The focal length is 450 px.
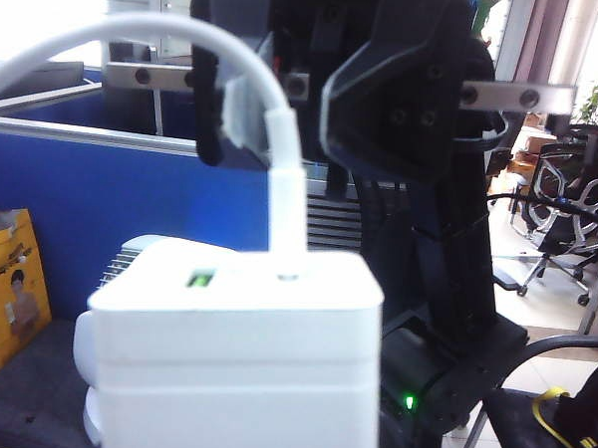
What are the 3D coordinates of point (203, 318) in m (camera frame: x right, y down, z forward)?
(-0.015, 0.015, 0.072)

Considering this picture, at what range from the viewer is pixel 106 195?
825 mm

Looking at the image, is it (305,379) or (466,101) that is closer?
(305,379)

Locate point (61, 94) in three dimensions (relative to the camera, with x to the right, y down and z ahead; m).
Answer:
(-0.560, -0.307, 1.073)

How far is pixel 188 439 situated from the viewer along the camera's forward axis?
0.072 metres

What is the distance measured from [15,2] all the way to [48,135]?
1.559 meters

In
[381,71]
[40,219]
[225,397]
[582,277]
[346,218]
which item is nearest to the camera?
[225,397]

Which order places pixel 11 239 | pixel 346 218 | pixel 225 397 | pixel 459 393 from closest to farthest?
pixel 225 397, pixel 459 393, pixel 11 239, pixel 346 218

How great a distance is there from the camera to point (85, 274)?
0.877 metres

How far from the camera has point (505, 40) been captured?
1.807 metres

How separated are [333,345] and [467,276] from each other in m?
0.291

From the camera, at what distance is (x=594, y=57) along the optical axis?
3299 millimetres

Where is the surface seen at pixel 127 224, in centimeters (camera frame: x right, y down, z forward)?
(-32.0, 0.1, 84.3)

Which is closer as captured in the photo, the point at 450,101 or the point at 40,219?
the point at 450,101

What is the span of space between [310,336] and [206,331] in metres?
0.017

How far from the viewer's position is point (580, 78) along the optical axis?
338.0 centimetres

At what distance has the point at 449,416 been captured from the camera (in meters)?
0.371

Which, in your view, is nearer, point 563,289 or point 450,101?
point 450,101

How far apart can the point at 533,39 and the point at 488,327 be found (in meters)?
3.662

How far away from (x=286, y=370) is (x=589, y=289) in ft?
10.016

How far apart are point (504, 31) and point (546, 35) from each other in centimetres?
199.4

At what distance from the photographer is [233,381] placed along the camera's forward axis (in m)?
0.072

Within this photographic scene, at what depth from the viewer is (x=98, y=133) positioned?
2.642 feet
